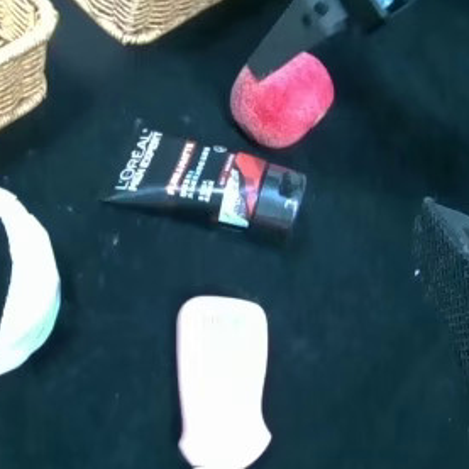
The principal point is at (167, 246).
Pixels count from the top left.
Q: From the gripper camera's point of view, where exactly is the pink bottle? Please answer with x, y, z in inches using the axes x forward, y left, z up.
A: (12.5, -1.2, -1.7)
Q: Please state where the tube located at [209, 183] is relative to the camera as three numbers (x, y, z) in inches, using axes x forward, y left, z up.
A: (13.9, -1.1, 1.6)
